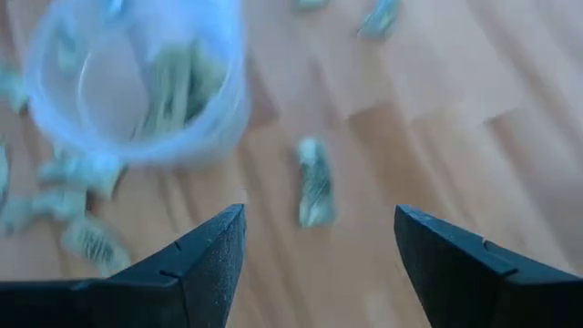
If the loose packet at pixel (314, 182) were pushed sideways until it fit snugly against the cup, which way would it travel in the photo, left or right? Left
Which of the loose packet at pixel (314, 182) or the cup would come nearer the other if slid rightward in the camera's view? The cup
